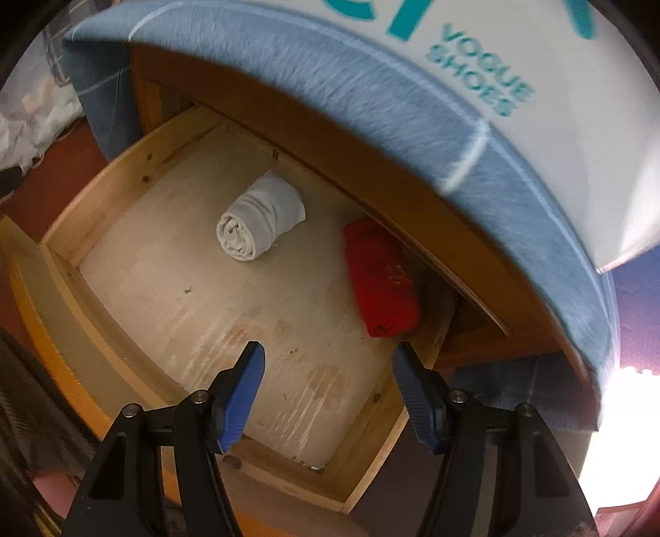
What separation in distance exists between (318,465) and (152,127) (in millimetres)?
407

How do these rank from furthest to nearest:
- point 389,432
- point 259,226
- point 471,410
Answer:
point 259,226
point 389,432
point 471,410

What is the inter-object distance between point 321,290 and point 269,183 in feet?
0.40

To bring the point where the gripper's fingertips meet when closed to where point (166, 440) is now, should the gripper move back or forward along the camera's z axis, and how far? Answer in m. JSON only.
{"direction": "back", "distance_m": 0.075}

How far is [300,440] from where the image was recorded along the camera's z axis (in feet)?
0.68

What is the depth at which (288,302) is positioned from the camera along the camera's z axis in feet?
0.81

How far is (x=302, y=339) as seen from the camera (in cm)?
23.9

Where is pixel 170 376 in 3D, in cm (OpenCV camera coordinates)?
(-14.2, 9.1, 18.4)

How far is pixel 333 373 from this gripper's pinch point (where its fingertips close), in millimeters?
124

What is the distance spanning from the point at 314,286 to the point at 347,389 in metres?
0.11

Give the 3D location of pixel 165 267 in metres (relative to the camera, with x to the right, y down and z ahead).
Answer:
(-0.161, -0.008, 0.215)

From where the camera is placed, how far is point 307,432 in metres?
0.21

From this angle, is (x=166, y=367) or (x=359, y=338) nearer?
(x=166, y=367)

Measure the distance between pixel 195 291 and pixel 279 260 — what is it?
3.60 inches

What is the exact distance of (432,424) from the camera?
2.36 inches

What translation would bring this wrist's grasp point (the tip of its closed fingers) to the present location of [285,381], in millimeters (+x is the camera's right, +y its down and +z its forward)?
(-40, 62, 93)

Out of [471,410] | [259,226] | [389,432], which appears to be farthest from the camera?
[259,226]

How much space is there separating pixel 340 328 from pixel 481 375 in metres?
0.15

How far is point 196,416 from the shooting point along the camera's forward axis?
0.06 m

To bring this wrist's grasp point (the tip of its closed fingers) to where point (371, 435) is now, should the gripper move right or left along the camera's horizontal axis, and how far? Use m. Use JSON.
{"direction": "right", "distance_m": 0.037}

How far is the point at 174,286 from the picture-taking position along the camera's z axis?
21.4cm

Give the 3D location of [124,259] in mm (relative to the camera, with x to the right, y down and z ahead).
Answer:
(-212, -18, 201)

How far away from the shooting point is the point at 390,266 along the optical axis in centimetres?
24.4

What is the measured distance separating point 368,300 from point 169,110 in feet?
0.98

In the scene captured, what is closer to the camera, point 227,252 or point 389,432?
point 389,432

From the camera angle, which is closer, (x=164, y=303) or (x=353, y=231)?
(x=164, y=303)

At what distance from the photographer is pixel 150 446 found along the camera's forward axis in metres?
0.05
